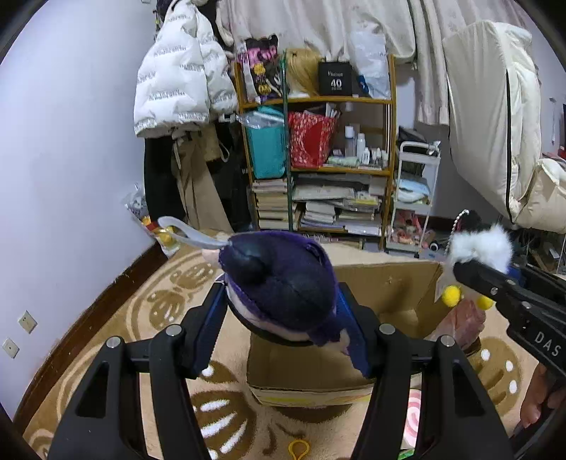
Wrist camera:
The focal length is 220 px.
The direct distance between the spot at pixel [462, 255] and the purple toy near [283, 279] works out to 4.9 in.
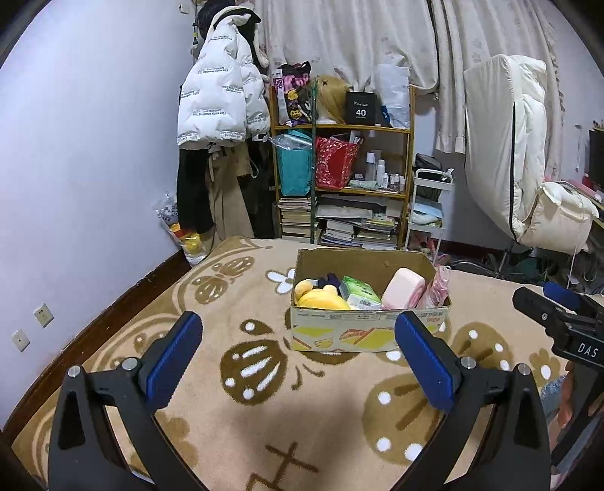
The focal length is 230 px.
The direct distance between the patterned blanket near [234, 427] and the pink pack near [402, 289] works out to 13.6 in.
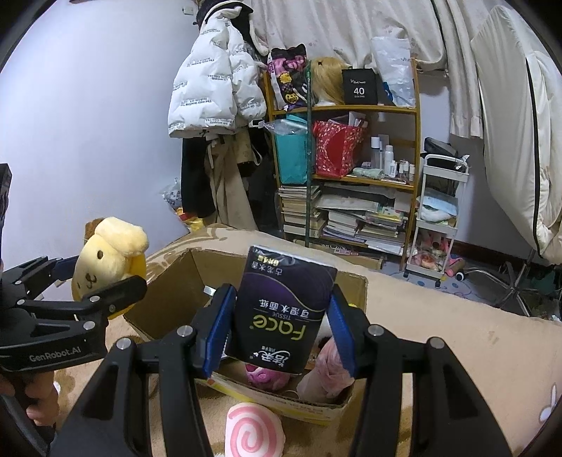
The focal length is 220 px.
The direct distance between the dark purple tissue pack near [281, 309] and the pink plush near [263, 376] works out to 5.8 in.
